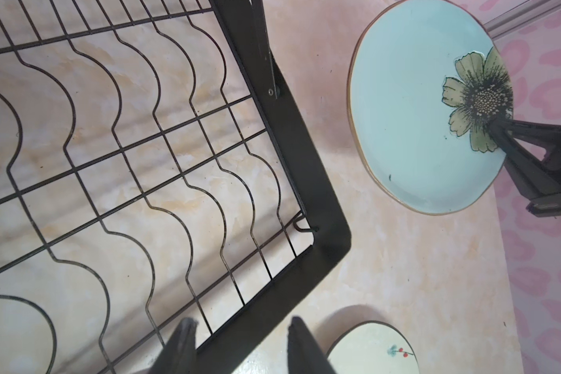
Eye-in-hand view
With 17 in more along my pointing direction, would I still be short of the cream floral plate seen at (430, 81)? No
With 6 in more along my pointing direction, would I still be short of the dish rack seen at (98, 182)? No
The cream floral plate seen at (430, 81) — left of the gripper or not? No
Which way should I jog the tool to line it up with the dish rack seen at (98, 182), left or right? For the dish rack seen at (98, 182), it's left.
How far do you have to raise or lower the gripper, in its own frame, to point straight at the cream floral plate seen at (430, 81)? You'd move 2.0 in up.
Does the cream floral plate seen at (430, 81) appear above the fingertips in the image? Yes.
